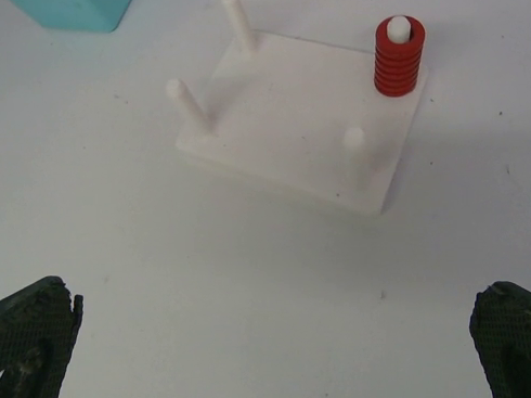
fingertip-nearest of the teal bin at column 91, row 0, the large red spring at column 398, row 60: the large red spring
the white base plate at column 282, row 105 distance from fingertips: 246 mm
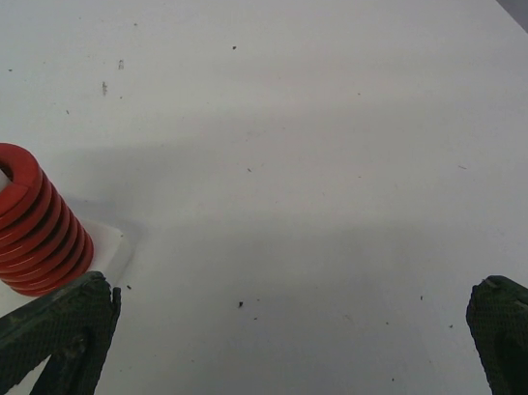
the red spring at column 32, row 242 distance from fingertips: 81 mm
